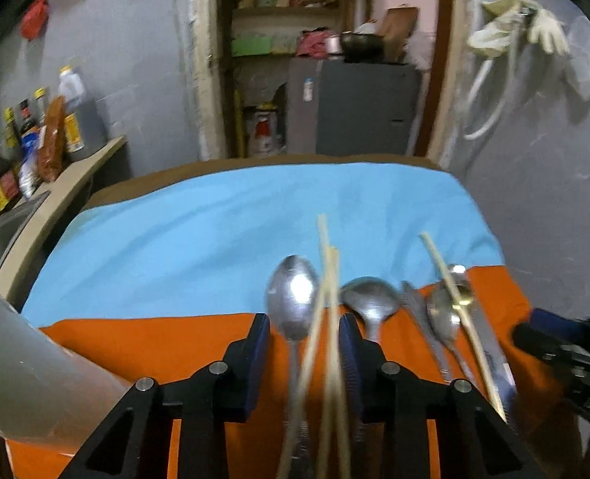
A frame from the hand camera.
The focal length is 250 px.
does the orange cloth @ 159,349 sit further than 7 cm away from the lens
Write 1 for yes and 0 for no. 1
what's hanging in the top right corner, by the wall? A pair of pale rubber gloves is hanging there.
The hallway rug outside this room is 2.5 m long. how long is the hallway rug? The hallway rug is 2.5 m long.
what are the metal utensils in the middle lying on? They're lying on a blue and orange covering.
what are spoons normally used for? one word Eating
